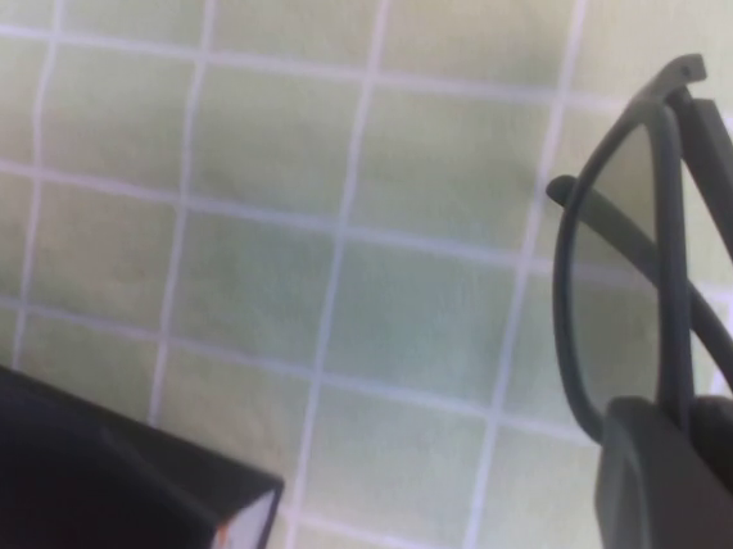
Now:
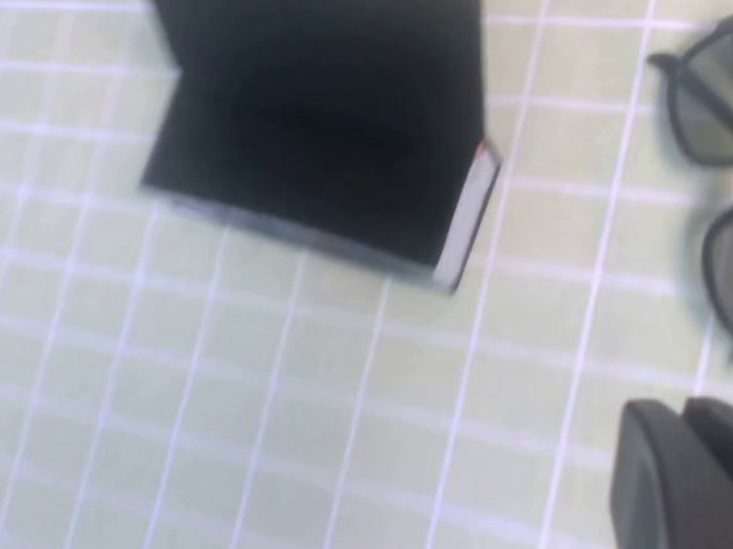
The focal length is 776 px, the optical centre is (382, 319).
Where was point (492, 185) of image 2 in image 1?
[268, 526]
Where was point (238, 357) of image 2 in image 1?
out of view
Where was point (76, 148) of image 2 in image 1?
out of view
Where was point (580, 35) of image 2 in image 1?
[405, 266]
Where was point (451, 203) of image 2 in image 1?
out of view
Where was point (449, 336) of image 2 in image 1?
out of view
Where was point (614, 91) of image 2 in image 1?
[463, 382]
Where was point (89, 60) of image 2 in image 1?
out of view
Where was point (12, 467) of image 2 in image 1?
out of view
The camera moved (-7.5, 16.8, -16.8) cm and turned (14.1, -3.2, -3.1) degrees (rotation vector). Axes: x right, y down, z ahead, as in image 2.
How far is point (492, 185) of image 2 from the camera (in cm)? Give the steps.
In image 1: (268, 526)
Lens distortion: small
Corrected for the turn = (268, 526) rotated by (-14.1, 3.2, 3.1) degrees = (285, 741)
Parallax in y = 741 - 185 = 556 px
Pixels from centre = 741 - 319 = 422 px
Depth = (focal length * move down - pixels from centre * move ahead) / parallax = (776 * 16.8 - 422 * (-16.8)) / 556 = (13036.8 - (-7089.6)) / 556 = 20126.4 / 556 = 36.2 cm
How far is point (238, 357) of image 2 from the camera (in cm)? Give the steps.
In image 1: out of view, so can't triangulate
Estimated depth ~ 39.4 cm
